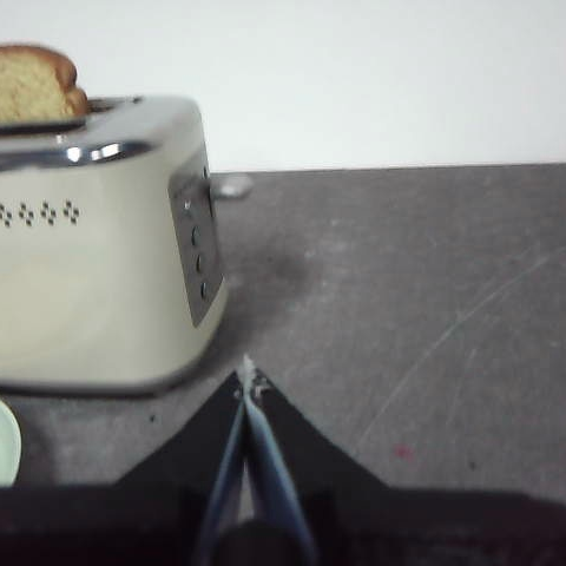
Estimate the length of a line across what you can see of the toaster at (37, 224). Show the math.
Physical size ≈ 17.7 cm
Edge pixels: (26, 123), (55, 388)
Apparent size = sqrt((55 - 26)^2 + (388 - 123)^2) = 267 px
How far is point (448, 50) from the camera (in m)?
0.67
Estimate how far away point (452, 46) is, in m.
0.67
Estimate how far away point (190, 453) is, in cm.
8.9
